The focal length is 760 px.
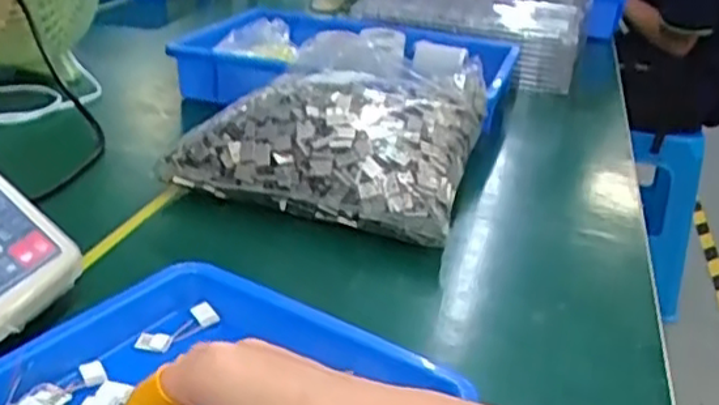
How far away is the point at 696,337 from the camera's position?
5.343ft

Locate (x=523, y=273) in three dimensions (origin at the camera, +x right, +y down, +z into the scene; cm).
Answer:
(12.2, 5.3, 56.0)

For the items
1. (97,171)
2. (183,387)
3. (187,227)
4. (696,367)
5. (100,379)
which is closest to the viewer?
(183,387)

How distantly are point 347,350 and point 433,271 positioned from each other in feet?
0.49

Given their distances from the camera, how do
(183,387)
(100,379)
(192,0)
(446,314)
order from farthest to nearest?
(192,0), (446,314), (100,379), (183,387)

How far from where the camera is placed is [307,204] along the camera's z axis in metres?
0.57

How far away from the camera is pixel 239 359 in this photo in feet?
0.98

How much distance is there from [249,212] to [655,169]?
4.684 feet

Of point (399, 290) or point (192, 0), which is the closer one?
point (399, 290)

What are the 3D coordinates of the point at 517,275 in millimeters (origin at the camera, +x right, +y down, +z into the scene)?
(116, 53, 557)

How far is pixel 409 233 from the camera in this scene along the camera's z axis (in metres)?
0.56

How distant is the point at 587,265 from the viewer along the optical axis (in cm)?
58.9

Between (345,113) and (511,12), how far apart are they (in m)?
0.41

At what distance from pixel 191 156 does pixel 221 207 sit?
46 millimetres

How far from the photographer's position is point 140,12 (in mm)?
1287

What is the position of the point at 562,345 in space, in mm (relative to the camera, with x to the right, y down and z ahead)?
(138, 97, 512)

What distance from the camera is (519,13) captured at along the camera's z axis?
907 millimetres

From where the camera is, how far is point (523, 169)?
29.94 inches

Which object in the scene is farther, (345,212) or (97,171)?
(97,171)

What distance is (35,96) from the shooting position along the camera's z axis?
769mm

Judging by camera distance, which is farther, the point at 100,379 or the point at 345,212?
the point at 345,212

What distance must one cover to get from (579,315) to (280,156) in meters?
0.25

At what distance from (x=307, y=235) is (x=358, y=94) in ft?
0.40
